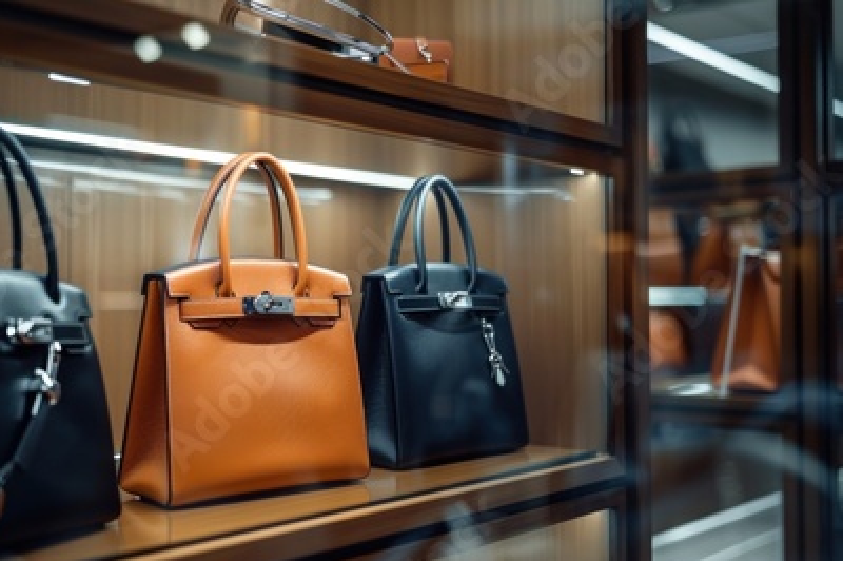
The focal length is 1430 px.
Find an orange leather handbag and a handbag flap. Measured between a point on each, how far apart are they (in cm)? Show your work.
Orange leather handbag: at (245, 368), depth ≈ 145.2 cm
Handbag flap: at (251, 289), depth ≈ 147.1 cm
Difference across the image ≈ 7.9 cm
Depth difference = 147.1 - 145.2 = 1.9 cm
Total distance = √(difference across the image² + depth difference²) = √(7.9² + 1.9²) = 8.1 cm
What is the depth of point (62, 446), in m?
1.268
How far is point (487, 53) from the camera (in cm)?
191.8
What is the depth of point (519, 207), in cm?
185.1
